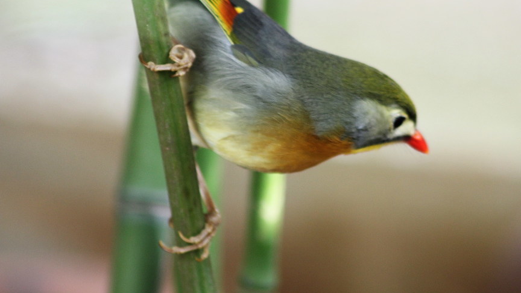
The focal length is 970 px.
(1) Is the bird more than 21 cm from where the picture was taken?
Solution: yes
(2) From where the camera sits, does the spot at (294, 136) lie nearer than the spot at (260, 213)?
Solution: yes
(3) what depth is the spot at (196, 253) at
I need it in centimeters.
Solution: 33 cm
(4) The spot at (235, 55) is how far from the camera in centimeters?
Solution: 33 cm
